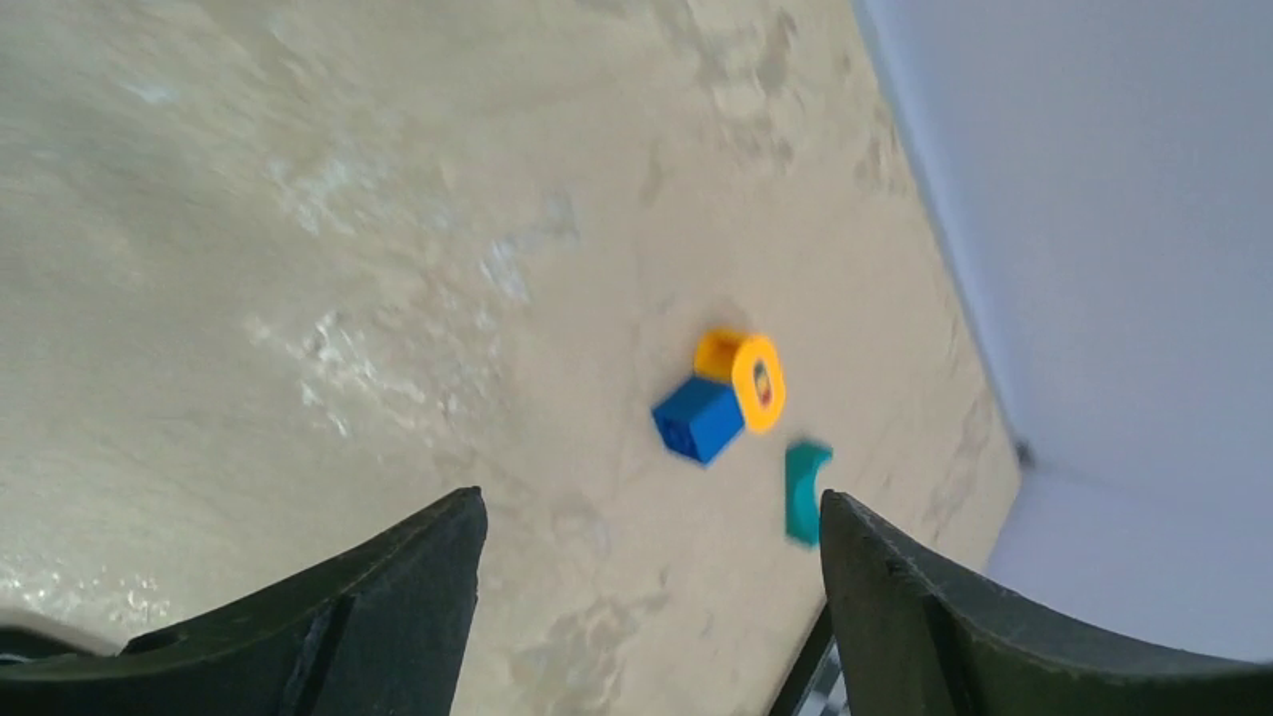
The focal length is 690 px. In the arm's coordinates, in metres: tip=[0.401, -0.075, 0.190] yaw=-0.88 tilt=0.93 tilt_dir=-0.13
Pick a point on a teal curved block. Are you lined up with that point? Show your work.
Teal curved block: at (806, 454)
Spot straight below the gripper: (349, 363)
Gap right in the picture ≈ 0.296 m
Gap up in the picture ≈ -0.113 m
Picture right, in the arm's axes = (cos(yaw), sin(yaw)) = (cos(-0.88), sin(-0.88)) = (0.637, -0.771)
Picture up, in the arm's axes = (-sin(yaw), cos(yaw)) = (0.771, 0.637)
Move = gap right · picture right + gap up · picture up = 0.296 · (0.637, -0.771) + (-0.113) · (0.771, 0.637) = (0.101, -0.300) m
Target = tip + move = (0.401, -0.075) + (0.101, -0.300) = (0.502, -0.375) m
Length of the move = √(0.101² + (-0.300)²) = 0.317 m
Lined up (within 0.02 m)? 0.317 ≥ 0.02, so no
